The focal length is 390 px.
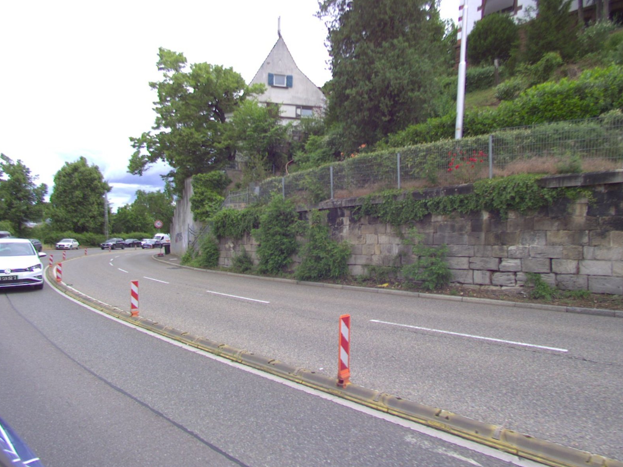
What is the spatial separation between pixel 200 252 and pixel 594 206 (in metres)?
17.5

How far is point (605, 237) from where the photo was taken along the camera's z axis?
25.5 feet

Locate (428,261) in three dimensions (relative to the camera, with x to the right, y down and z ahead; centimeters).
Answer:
(307, 71, 1031)

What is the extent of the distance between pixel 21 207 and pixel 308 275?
49581 millimetres

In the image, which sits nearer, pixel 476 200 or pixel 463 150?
pixel 476 200

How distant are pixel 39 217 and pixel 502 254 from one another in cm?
5589

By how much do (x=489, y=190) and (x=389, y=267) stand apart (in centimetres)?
340

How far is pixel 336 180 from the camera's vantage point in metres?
13.2

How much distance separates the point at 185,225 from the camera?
2799 cm

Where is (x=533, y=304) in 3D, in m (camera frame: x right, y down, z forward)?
(4.68, 1.46, 8.31)

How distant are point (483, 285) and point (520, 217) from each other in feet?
5.70

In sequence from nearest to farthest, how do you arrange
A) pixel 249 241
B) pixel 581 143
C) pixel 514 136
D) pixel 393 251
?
1. pixel 581 143
2. pixel 514 136
3. pixel 393 251
4. pixel 249 241

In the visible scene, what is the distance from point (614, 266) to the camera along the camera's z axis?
305 inches

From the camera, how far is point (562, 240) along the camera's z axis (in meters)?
8.30

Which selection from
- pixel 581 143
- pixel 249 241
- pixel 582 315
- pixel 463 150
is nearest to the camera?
pixel 582 315

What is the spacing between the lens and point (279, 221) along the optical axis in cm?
1435

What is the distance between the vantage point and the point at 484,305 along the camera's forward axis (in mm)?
8845

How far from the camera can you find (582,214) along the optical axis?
8.05m

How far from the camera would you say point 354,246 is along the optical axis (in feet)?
39.6

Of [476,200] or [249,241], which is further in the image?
[249,241]

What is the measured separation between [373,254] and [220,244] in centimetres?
934

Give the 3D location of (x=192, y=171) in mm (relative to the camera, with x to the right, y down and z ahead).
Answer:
(-9316, -4699, 30558)

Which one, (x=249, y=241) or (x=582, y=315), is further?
(x=249, y=241)
